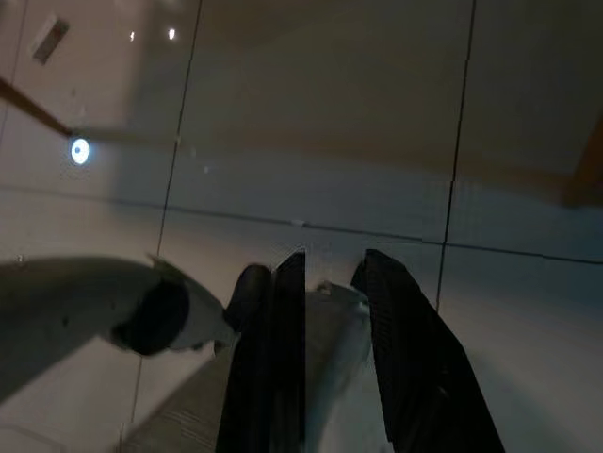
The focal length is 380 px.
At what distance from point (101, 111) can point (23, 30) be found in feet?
1.310

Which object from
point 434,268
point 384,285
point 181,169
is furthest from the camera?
point 181,169

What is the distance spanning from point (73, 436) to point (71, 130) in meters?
0.704

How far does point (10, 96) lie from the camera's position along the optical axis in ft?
2.550

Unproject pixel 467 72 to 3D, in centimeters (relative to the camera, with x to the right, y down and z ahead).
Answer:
(29.9, -27.2, 67.2)

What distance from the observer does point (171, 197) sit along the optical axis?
0.837 meters

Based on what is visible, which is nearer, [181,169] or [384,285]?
[384,285]

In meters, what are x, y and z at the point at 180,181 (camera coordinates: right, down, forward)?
(-0.266, -0.095, 0.839)

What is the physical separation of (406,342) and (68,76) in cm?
115.4

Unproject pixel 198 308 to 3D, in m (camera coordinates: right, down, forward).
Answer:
(-0.120, 0.097, 0.443)

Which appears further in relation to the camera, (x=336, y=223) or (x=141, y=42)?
(x=141, y=42)

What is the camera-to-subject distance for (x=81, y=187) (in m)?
0.900

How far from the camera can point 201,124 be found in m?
0.849

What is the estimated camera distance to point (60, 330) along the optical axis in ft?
0.953

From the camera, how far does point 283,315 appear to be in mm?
77

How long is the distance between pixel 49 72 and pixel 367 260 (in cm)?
118.6

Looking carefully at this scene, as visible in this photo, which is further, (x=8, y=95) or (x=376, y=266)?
(x=8, y=95)

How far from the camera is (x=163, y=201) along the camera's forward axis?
0.833 m

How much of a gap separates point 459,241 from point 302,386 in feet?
2.011

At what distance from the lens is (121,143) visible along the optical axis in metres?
0.888

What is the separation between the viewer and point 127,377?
2.584ft

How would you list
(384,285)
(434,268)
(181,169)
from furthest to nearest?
1. (181,169)
2. (434,268)
3. (384,285)

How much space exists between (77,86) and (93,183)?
0.270 m
